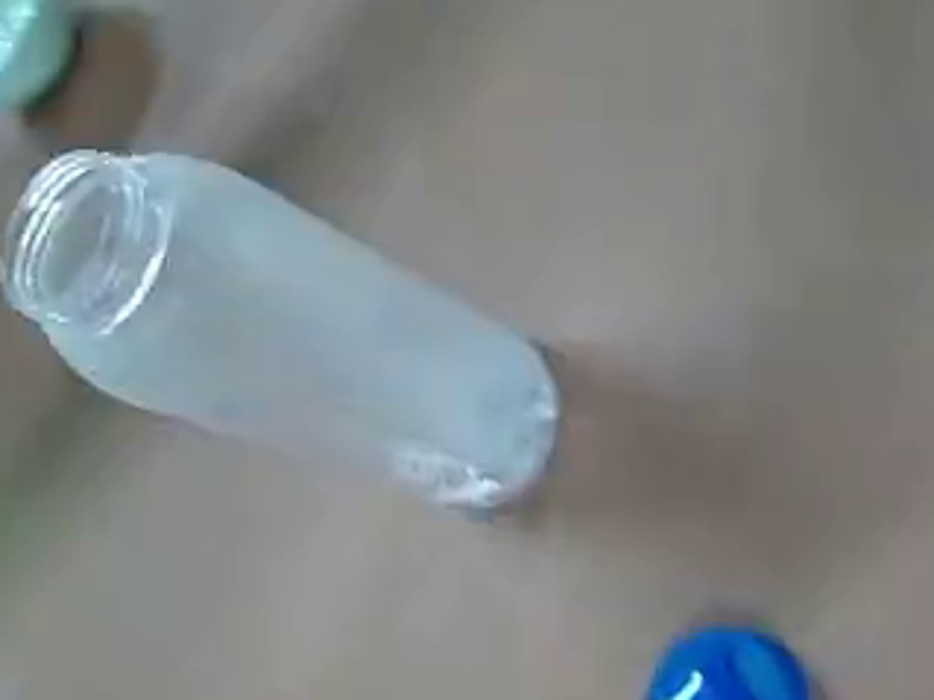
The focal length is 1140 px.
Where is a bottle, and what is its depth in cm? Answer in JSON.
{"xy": [203, 300], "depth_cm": 36.1}
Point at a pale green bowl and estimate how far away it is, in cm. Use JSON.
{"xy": [7, 36], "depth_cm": 87.5}
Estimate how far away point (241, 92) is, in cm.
73.2
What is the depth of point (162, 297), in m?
0.353
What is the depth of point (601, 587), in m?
0.483
